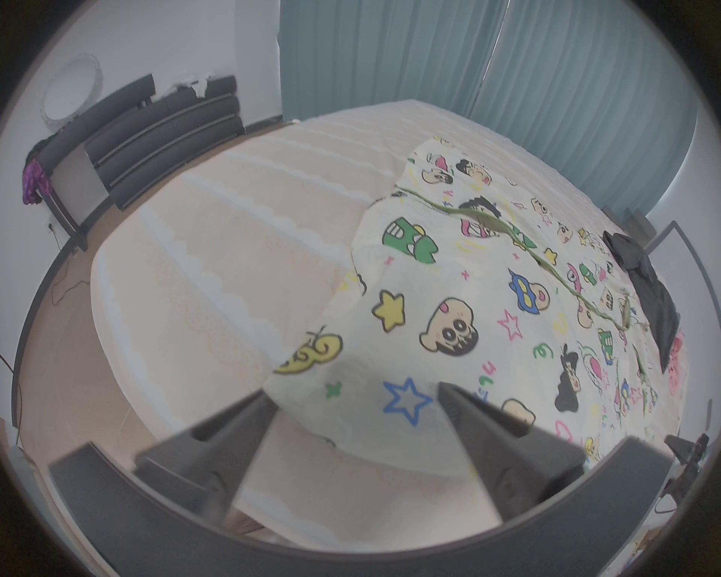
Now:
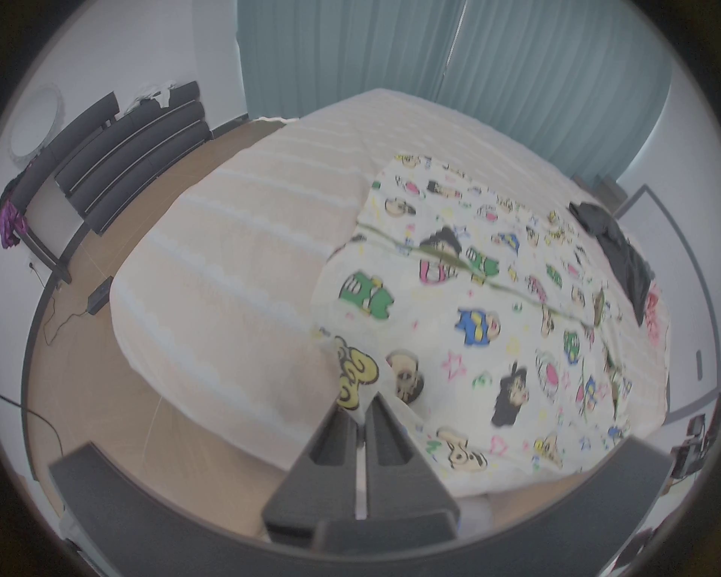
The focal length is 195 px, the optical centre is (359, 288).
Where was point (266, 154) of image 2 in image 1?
[277, 141]
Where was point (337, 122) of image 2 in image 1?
[362, 120]
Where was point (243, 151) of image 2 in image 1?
[257, 138]
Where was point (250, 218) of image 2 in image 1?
[237, 199]
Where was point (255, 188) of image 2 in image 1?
[254, 170]
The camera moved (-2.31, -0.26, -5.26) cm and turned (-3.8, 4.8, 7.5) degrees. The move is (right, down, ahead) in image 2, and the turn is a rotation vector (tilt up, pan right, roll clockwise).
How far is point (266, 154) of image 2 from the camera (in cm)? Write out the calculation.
Match in image 1: (277, 141)
Lens distortion: too large to triangulate
Estimated depth ~ 29.2 cm
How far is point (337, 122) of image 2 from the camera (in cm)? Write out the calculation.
Match in image 1: (362, 120)
Lens distortion: too large to triangulate
Estimated depth ~ 40.9 cm
